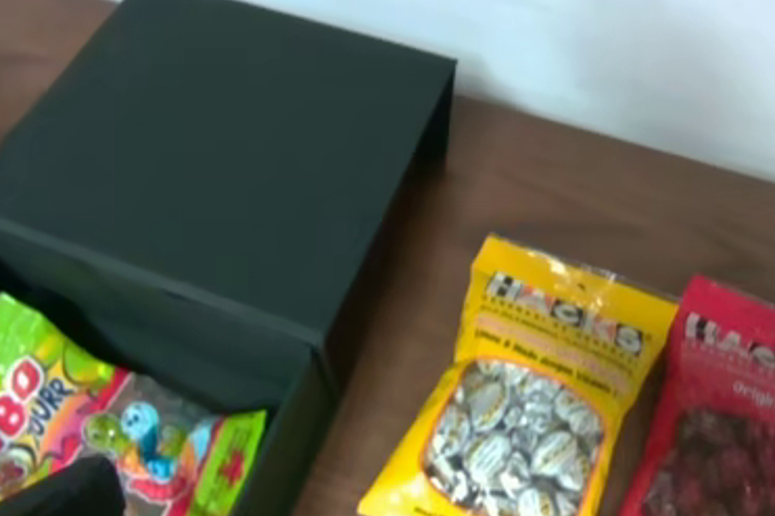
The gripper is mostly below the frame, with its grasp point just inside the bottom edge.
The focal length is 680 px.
side shift to align with the red packet (cm; count right as positive)	16
fingers to the red packet forward along the approach axis (cm)	21
